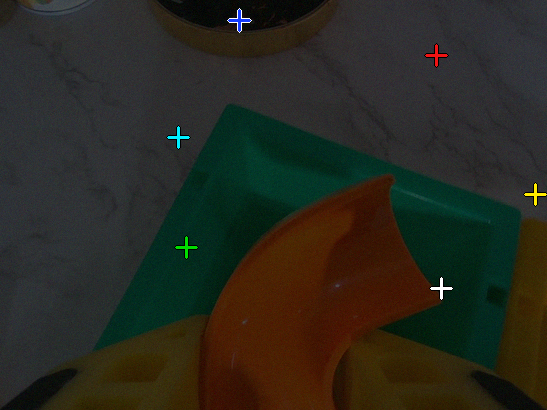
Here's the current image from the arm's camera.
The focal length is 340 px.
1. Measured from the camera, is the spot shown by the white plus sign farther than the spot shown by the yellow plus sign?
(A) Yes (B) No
(B) No
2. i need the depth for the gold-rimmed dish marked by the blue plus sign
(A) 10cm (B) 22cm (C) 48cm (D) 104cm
(B) 22cm
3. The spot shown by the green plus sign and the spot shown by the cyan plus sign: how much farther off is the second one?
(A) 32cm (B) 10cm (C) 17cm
(B) 10cm
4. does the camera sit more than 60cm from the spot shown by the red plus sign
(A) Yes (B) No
(B) No
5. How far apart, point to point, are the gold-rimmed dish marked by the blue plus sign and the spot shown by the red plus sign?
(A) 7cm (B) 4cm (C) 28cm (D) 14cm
(D) 14cm
